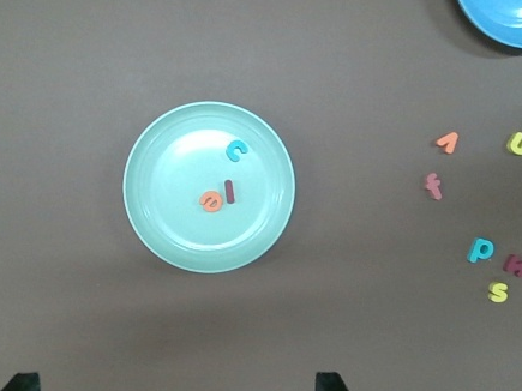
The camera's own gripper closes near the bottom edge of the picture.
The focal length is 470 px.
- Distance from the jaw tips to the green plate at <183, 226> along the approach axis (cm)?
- The green plate at <183, 226>: 39.2 cm.
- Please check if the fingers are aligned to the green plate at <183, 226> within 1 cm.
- no
